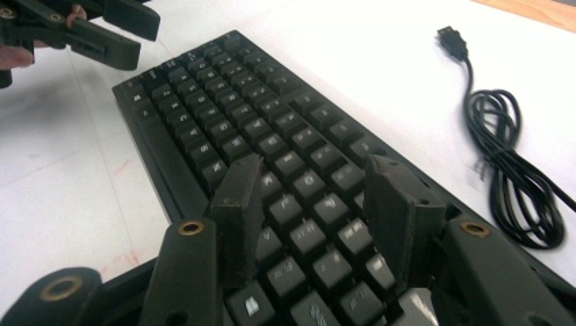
Is point x=237, y=25 in excess of 50 cm from the lens?
No
Is it point x=26, y=136 or point x=25, y=283 that's farther from the camera?
Point x=26, y=136
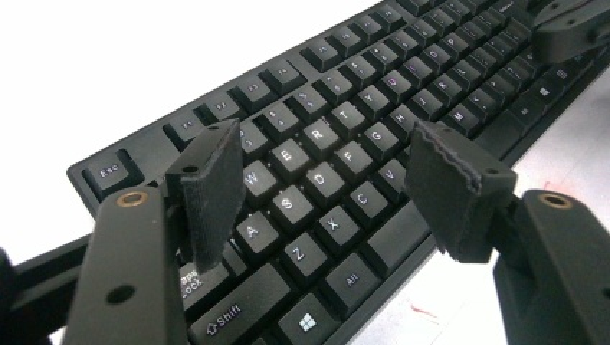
Is point x=502, y=173 in excess of 3 cm from the lens?
Yes
Is it point x=531, y=153 or point x=360, y=120 that's farther from the camera?
Point x=531, y=153
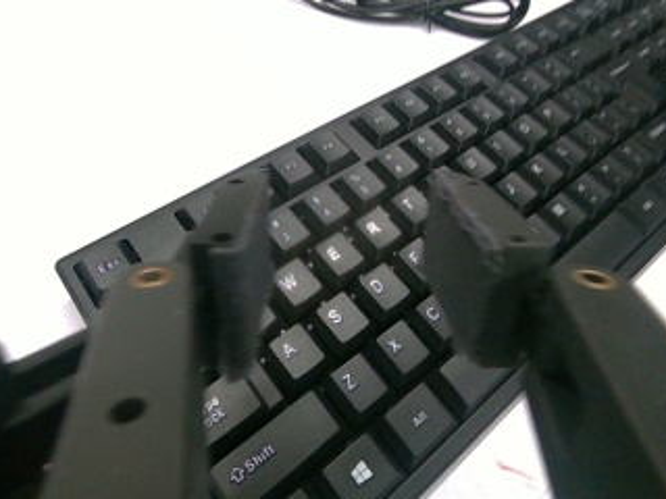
Is point x=234, y=396 in excess of 26 cm from the lens?
No
Is it point x=182, y=30 or point x=538, y=364 that's farther from the camera?
Point x=182, y=30
